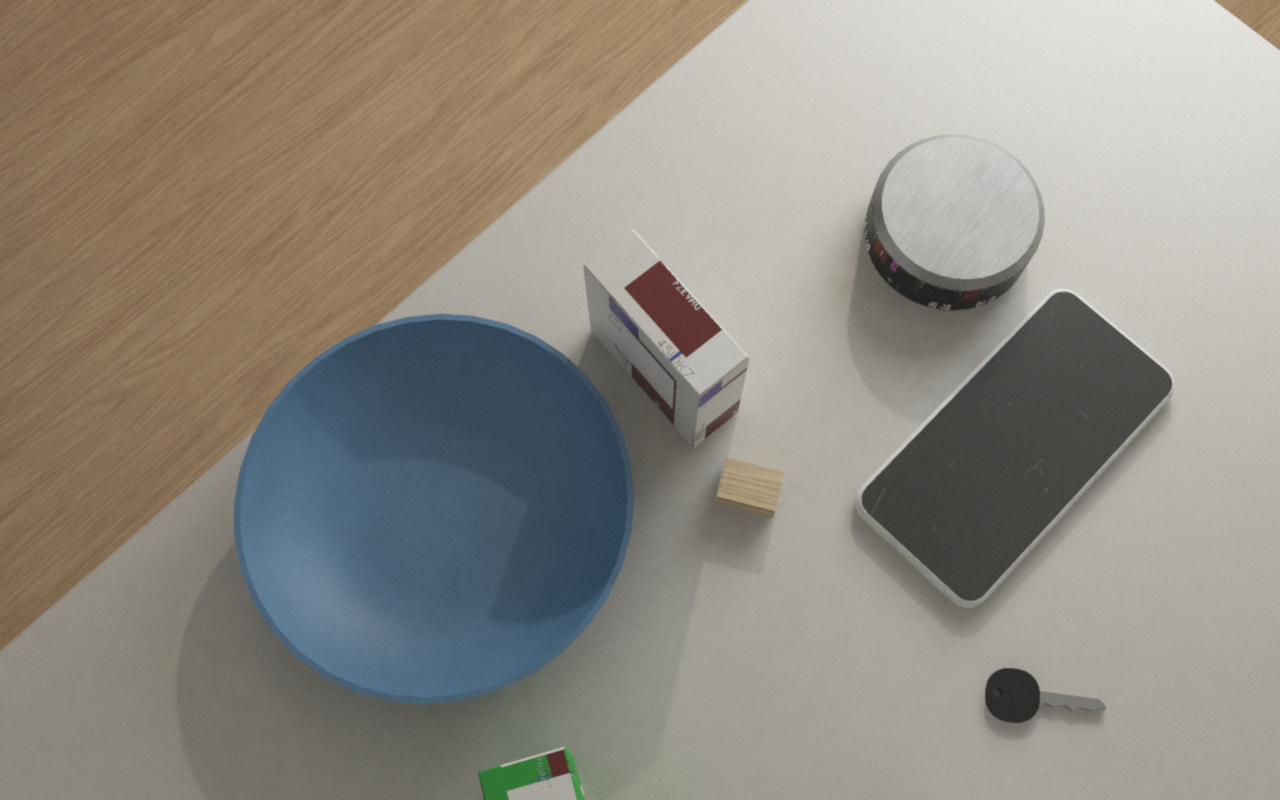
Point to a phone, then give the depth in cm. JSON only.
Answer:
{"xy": [1014, 447], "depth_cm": 64.2}

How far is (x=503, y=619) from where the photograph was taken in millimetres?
618

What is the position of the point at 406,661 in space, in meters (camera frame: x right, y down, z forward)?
(-0.106, 0.119, 0.604)

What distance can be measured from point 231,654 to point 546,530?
158 mm

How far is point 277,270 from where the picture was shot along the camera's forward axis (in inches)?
55.76

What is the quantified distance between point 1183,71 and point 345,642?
20.72 inches

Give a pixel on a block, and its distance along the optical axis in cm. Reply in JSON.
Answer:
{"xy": [749, 487], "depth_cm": 63.0}

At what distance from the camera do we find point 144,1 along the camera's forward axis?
1.52 metres

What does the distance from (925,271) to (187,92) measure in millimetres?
1096

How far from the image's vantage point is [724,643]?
622 mm

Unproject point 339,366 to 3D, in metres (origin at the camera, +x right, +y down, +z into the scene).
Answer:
(-0.144, -0.016, 0.635)

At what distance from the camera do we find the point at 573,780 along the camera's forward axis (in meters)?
0.54

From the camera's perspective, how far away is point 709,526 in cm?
64.0

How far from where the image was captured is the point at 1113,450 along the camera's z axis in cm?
64.1

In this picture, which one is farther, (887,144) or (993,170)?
(887,144)

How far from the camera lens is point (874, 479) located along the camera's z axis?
63.8 cm

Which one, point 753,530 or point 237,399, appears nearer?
point 753,530

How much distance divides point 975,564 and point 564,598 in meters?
0.19

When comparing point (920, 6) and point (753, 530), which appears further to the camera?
point (920, 6)
